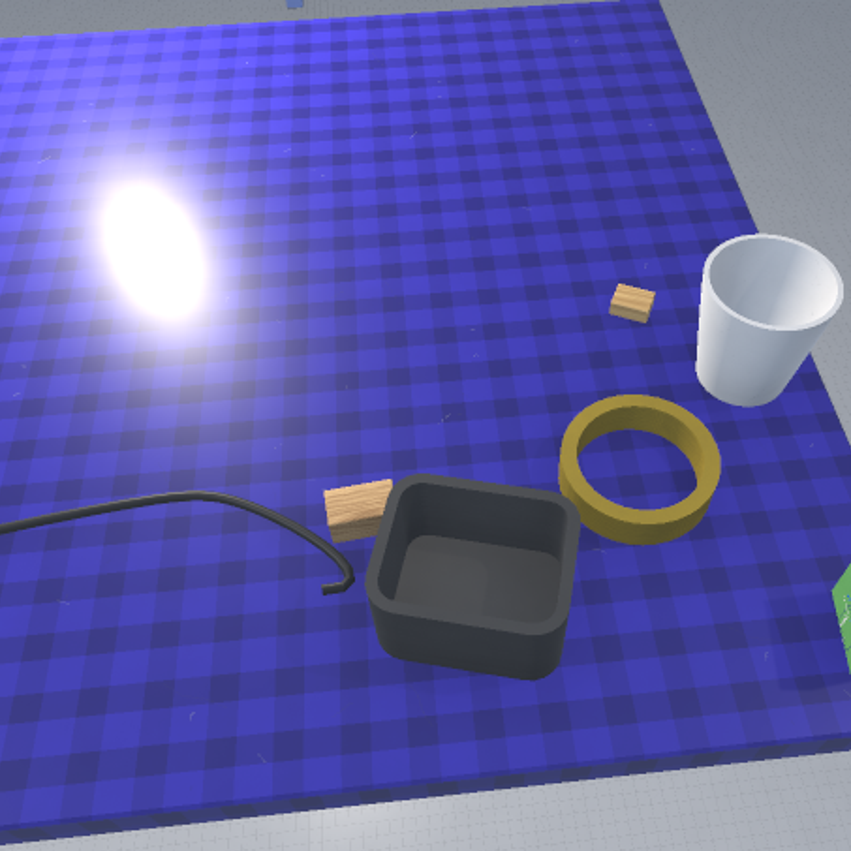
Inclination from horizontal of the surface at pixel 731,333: 83 deg
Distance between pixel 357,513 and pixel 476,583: 0.08 meters
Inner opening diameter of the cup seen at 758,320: 0.08 meters
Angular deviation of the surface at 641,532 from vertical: 1 deg
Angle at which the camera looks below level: 53 deg
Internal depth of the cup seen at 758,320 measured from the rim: 0.08 meters
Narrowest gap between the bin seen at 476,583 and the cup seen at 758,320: 0.15 meters
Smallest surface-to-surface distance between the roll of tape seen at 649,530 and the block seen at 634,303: 0.09 meters
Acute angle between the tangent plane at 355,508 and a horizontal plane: 1 deg
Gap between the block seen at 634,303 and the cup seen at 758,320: 0.04 meters
